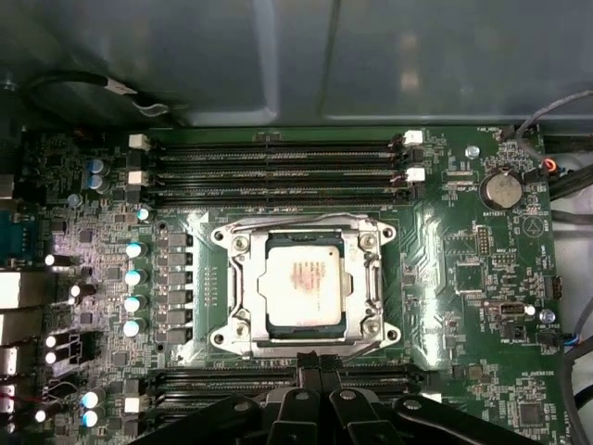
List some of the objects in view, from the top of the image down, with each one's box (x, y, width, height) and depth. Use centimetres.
- black cable: [19, 70, 162, 57]; 18.6 cm
- black cable: [515, 90, 78, 73]; 19.7 cm
- green computer motherboard: [25, 126, 543, 318]; 20.4 cm
- black RAM slot: [163, 141, 242, 14]; 20.8 cm
- black RAM slot: [154, 159, 252, 15]; 20.6 cm
- blue silver capacitor: [87, 159, 22, 17]; 20.0 cm
- black cable: [549, 165, 44, 35]; 22.0 cm
- black RAM slot: [156, 172, 250, 16]; 20.6 cm
- blue silver capacitor: [88, 174, 22, 20]; 19.9 cm
- black RAM slot: [147, 180, 261, 17]; 20.7 cm
- black RAM slot: [155, 194, 254, 14]; 20.5 cm
- black cable: [551, 210, 42, 15]; 22.2 cm
- metal CPU socket bracket: [210, 213, 191, 146]; 19.5 cm
- black cable: [560, 337, 33, 108]; 19.1 cm
- black RAM slot: [148, 368, 148, 16]; 19.3 cm
- black RAM slot: [156, 388, 116, 17]; 19.1 cm

